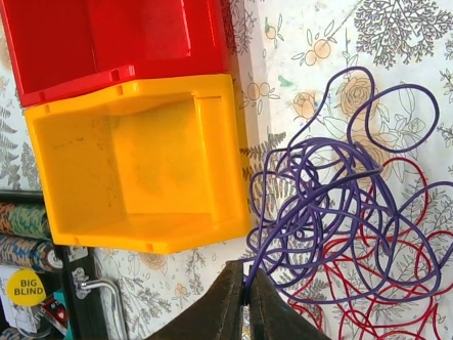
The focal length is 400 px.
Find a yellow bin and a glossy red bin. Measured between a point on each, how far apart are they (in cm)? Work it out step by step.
Yellow bin: at (138, 156), depth ≈ 38.5 cm
Glossy red bin: at (84, 35), depth ≈ 37.1 cm
Difference across the image ≈ 12.1 cm
Depth difference = 38.5 - 37.1 = 1.4 cm
Total distance = sqrt(difference across the image^2 + depth difference^2) = sqrt(12.1^2 + 1.4^2) = 12.2 cm
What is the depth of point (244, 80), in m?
0.308
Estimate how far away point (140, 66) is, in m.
0.262
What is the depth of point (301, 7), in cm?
27.2
